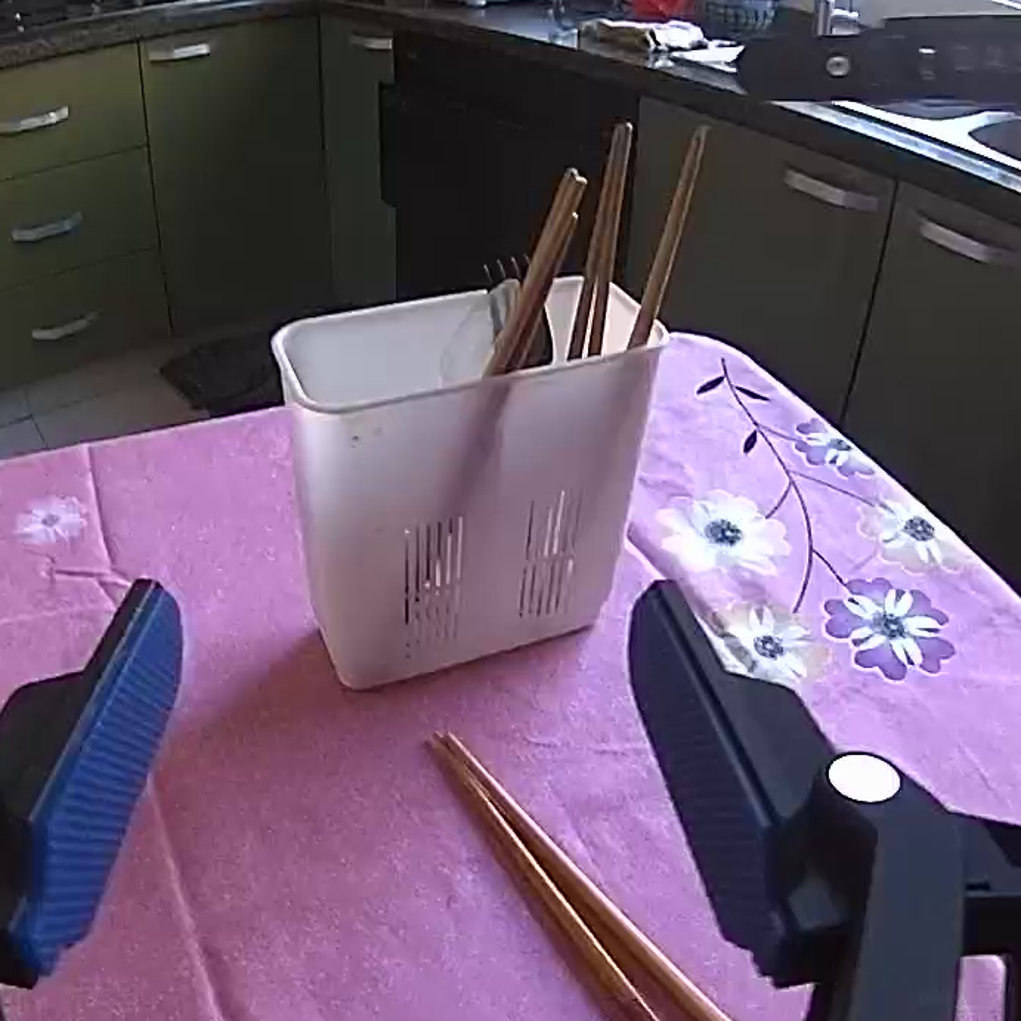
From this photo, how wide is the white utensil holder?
5.4 inches.

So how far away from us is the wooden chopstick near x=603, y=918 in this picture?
11.2 inches.

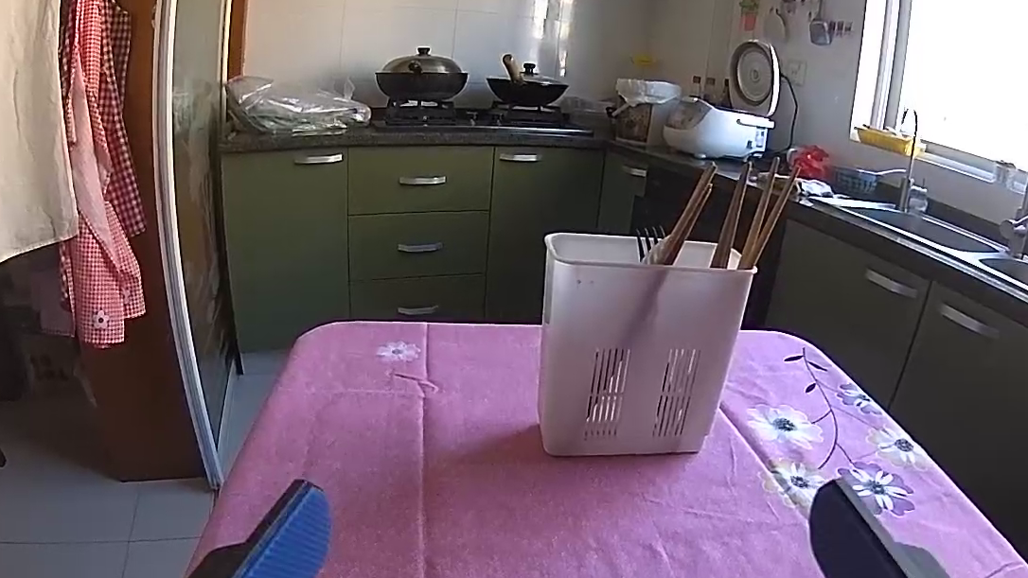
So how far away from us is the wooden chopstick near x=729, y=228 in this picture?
16.5 inches.

